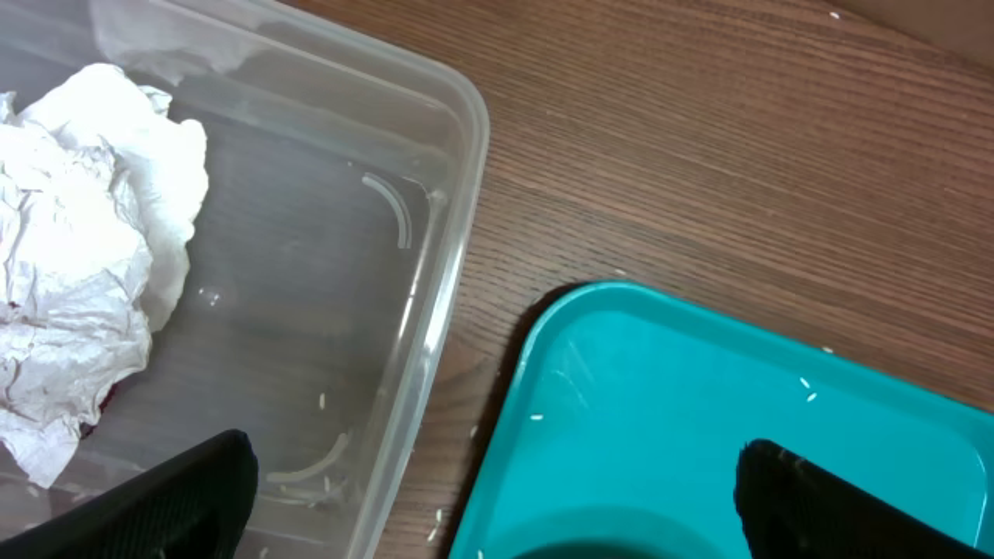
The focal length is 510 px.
Input: Homework: in the wrist camera image, how far above or below the gripper axis is the white tissue at (101, 162)?
Output: Up: 3 cm.
Input: gap between jaw tips and the teal tray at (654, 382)?
Output: Around 19 cm.
Input: Does the white tissue at (101, 162) lie left or right of the jaws?
Output: Left.
Input: fingertips to the white tissue at (101, 162), forward component along the approach axis only?
Output: Around 11 cm.
